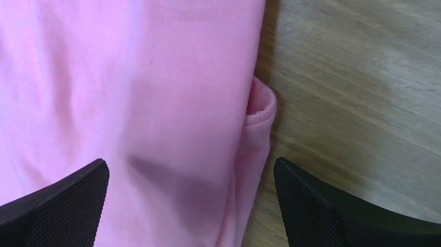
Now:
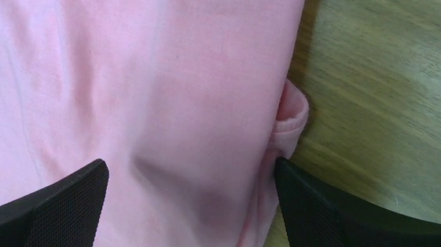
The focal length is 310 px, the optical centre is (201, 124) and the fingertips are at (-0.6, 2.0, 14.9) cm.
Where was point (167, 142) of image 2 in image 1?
[148, 142]
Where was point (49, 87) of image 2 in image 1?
[28, 98]
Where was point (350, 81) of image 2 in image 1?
[312, 76]
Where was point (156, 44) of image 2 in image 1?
[131, 51]
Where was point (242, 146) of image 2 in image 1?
[217, 140]
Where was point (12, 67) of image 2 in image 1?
out of view
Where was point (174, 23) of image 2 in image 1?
[147, 31]
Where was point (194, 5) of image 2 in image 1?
[164, 14]
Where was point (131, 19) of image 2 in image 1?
[106, 28]
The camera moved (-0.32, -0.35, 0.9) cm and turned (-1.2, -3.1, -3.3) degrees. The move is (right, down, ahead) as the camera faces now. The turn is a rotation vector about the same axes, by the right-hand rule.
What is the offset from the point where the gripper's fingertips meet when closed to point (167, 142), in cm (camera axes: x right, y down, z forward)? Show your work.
Match in image 1: (148, 142)
Lens distortion: small
Without the rotation = (148, 142) rotated by (1.2, 3.1, 3.3) degrees = (164, 133)
Parallax in y = 133 − 142 = -9 px, too small to triangulate
Depth by eye ≈ 14.5 cm
Right of the camera = (x − centre x) × depth ÷ focal length = (167 − 201) × 14.5 ÷ 310 = -1.6 cm
Down from the camera = (y − centre y) × depth ÷ focal length = (142 − 124) × 14.5 ÷ 310 = 0.8 cm
From the fingertips = (right, down, depth) − fingertips = (-1.6, 0.8, 14.5) − (-0.6, 2.0, 14.9) = (-1.0, -1.2, -0.4) cm
Is that point where the fingertips would close? maybe
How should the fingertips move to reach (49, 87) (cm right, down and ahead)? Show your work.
Match in image 1: (28, 98)
Lens distortion: small
Without the rotation = (28, 98) rotated by (1.2, 3.1, 3.3) degrees = (51, 83)
Parallax in y = 83 − 87 = -4 px, too small to triangulate
Depth by eye ≈ 18.8 cm
Right of the camera ≈ -9.4 cm
Down from the camera ≈ -2.3 cm
From the fingertips = (right, down, depth) − fingertips = (-9.4, -2.3, 18.8) − (-0.6, 2.0, 14.9) = (-8.8, -4.3, 3.9) cm
Is that point where the fingertips would close? no
